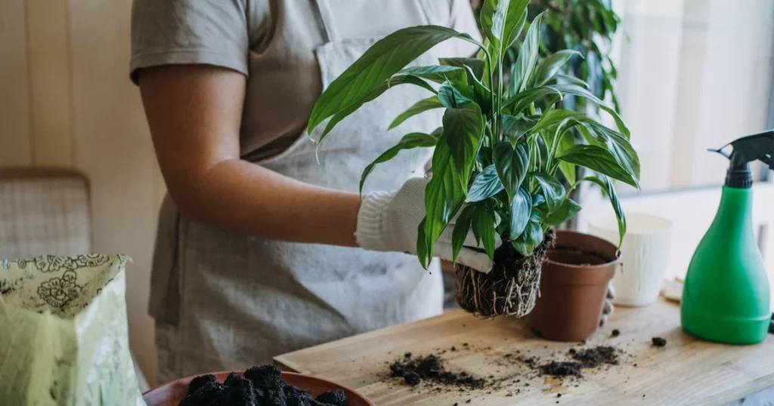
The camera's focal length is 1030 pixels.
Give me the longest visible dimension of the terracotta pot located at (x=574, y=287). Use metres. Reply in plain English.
The estimate for the length of the terracotta pot located at (x=574, y=287) is 0.15 m.

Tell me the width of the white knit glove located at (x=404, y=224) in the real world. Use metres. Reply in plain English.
From the image, the width of the white knit glove located at (x=404, y=224) is estimated at 0.10 m.

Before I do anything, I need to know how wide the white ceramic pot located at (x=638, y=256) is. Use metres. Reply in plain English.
The physical width of the white ceramic pot located at (x=638, y=256) comes out to 0.14 m.

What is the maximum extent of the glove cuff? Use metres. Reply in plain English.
At full length, the glove cuff measures close to 0.08 m.

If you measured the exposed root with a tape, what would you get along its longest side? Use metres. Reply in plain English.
From one end to the other, the exposed root is roughly 0.14 m.

